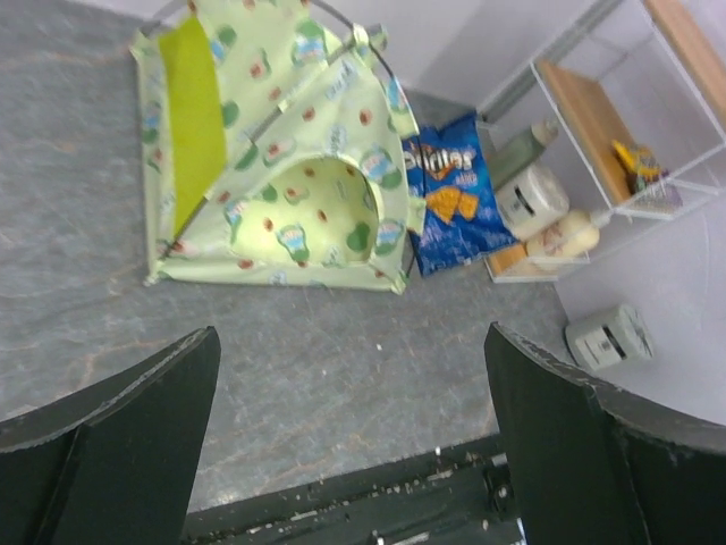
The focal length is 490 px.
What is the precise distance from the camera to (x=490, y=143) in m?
1.049

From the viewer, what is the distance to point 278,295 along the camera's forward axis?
65.0 cm

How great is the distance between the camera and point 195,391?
0.124m

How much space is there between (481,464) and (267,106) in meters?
0.555

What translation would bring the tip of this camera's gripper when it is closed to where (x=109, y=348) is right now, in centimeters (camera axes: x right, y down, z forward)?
(-26.6, 6.1, 36.6)

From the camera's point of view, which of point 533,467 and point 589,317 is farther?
point 589,317

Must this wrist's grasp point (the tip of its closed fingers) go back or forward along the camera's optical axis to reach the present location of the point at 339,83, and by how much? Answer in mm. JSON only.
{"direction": "forward", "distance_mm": 397}

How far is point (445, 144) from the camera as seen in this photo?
2.899 ft

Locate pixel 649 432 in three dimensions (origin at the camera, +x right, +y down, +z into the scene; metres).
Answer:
(0.042, 0.023, 0.071)

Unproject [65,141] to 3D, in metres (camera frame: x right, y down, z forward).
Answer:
(-0.364, -0.160, 0.591)

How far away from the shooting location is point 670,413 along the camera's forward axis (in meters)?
0.083

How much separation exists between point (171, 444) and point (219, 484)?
457 millimetres

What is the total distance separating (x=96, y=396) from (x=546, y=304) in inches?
37.22

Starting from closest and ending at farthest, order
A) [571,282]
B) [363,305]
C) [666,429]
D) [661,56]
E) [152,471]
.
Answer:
1. [666,429]
2. [152,471]
3. [363,305]
4. [661,56]
5. [571,282]

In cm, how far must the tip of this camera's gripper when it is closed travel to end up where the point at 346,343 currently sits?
52.9

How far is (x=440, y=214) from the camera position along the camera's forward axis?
0.821m

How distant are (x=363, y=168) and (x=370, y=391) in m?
0.292

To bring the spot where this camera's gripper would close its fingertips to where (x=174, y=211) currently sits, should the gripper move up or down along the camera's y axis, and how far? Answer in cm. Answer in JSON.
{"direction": "up", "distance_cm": 8.8}

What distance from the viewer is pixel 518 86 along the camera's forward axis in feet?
3.306

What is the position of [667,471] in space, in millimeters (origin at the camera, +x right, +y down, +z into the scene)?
(39, 26, 62)

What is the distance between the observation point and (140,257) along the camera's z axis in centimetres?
57.6

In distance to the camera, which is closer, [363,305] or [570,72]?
[363,305]

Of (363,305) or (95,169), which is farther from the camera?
(363,305)

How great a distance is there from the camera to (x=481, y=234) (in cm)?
81.7

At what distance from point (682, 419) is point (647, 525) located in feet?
0.073

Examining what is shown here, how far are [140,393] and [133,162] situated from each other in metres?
0.615

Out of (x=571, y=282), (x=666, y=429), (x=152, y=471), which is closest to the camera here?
(x=666, y=429)
